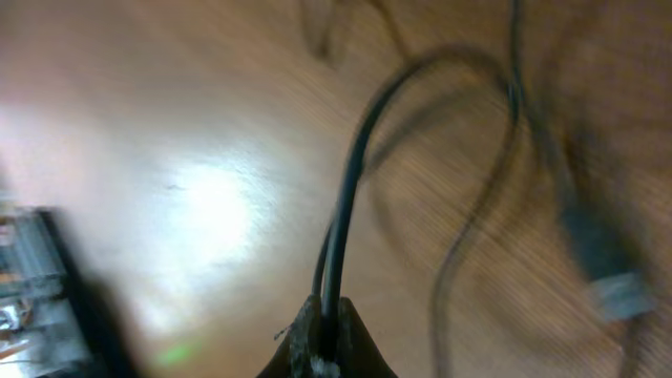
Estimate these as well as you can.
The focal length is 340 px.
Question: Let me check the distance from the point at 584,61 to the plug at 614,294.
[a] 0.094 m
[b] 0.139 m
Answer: a

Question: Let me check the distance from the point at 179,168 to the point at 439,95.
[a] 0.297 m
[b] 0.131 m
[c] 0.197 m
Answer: c

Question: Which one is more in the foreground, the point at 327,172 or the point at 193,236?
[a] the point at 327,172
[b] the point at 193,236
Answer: a

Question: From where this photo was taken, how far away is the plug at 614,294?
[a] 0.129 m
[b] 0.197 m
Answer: a

